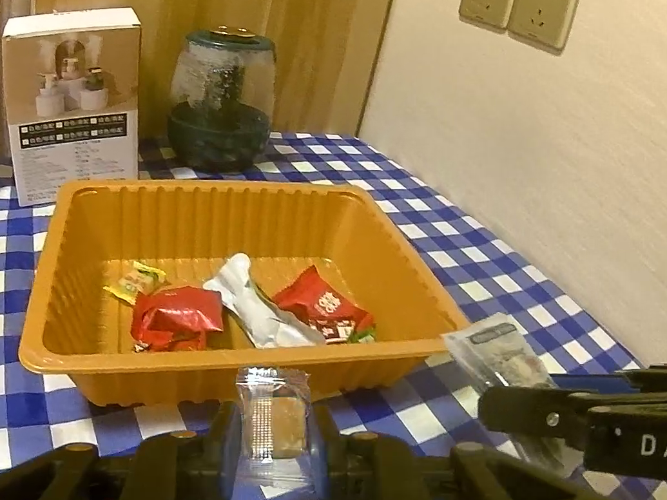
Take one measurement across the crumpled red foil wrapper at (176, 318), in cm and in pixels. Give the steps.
Actual size: about 6.3 cm
Endpoints: (132, 321), (221, 316)
Apparent size = sqrt((221 - 132)^2 + (321 - 316)^2) = 89 px
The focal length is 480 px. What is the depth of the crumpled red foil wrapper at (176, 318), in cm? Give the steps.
Distance = focal length * actual size / apparent size = 480 * 6.3 / 89 = 34.0 cm
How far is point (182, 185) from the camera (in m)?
0.394
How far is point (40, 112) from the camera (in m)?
0.398
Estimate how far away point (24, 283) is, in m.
0.359
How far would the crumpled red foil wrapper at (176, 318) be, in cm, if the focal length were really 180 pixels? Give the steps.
Distance = focal length * actual size / apparent size = 180 * 6.3 / 89 = 12.7 cm
